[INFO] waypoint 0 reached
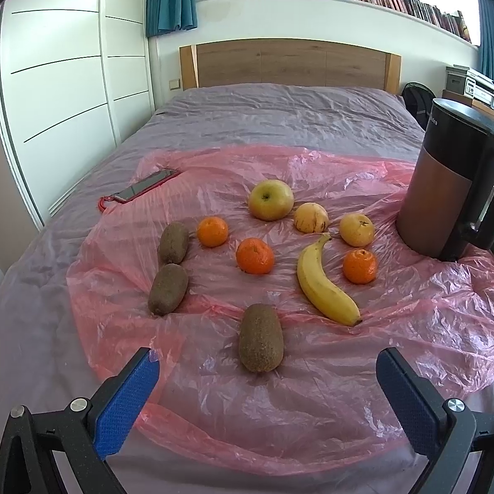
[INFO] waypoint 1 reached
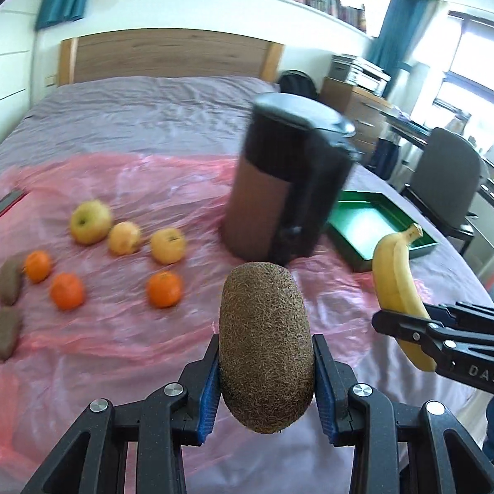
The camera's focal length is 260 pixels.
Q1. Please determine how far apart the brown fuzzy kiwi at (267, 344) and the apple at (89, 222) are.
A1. 0.347 m.

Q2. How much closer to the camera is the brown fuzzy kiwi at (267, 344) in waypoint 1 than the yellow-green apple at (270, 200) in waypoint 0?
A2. 0.283 m.

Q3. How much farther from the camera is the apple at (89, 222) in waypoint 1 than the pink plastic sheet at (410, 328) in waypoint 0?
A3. 0.065 m.

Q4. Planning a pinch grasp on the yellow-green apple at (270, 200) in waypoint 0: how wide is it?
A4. 0.072 m.

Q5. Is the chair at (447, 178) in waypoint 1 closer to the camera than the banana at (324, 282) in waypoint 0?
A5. No.

